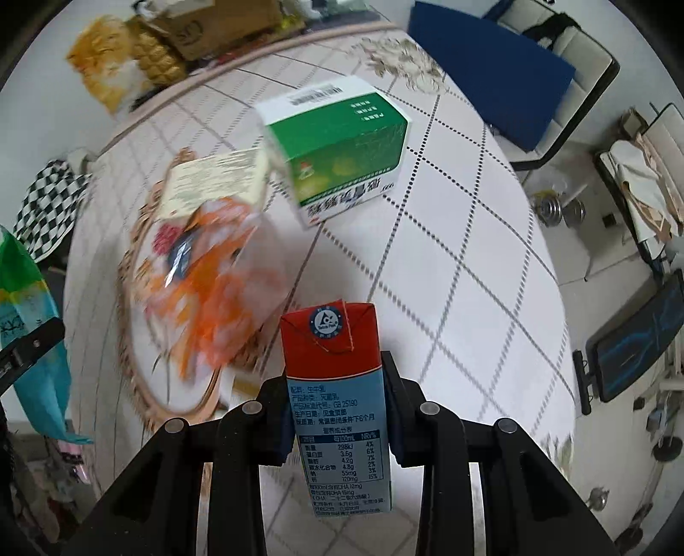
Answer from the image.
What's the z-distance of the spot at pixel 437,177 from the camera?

About 203 mm.

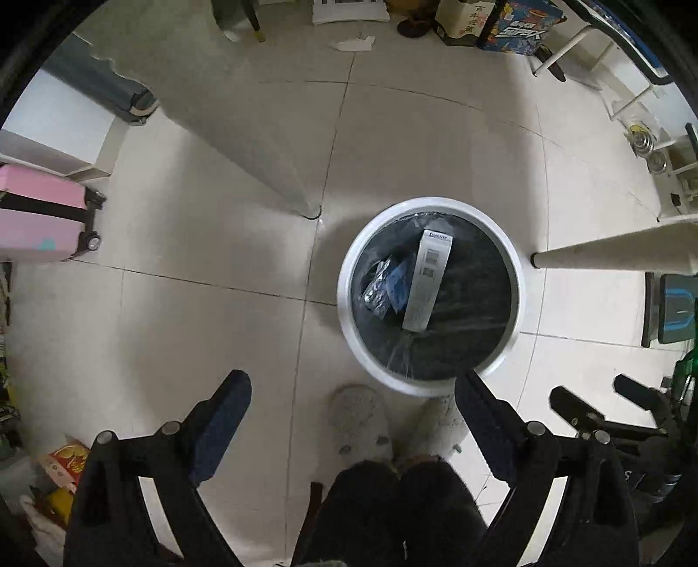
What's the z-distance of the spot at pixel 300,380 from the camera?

About 584 mm.

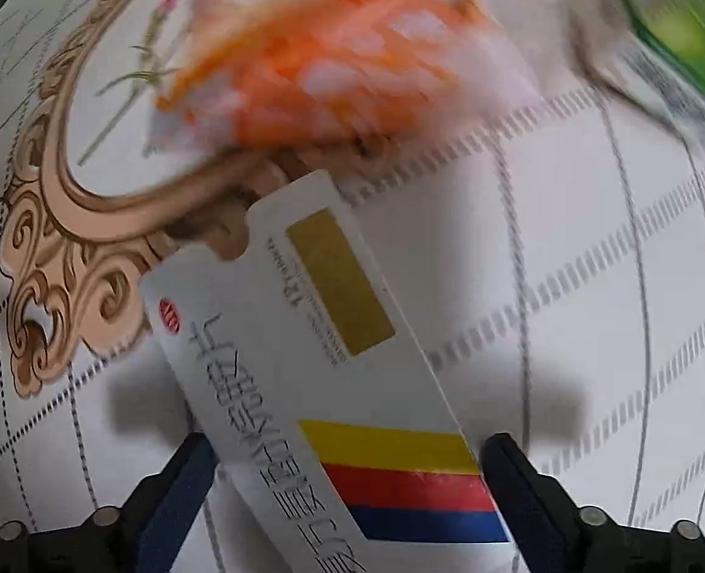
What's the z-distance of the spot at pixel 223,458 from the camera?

About 106 mm.

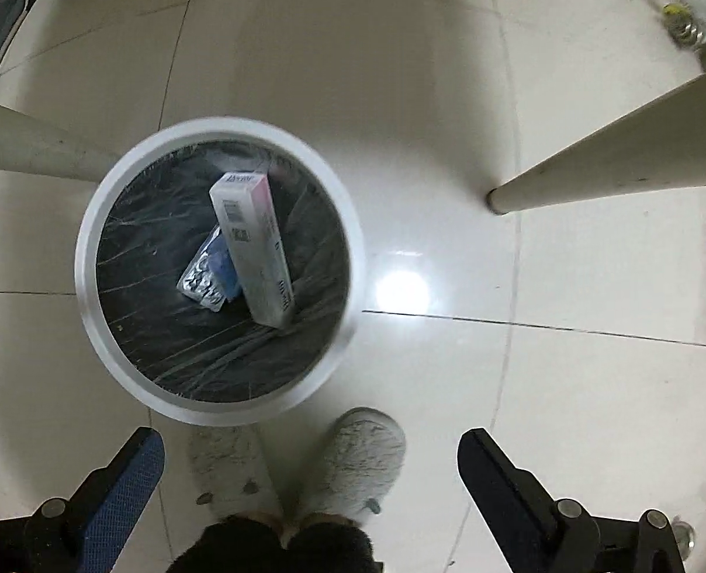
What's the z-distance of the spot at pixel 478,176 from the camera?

About 501 mm.

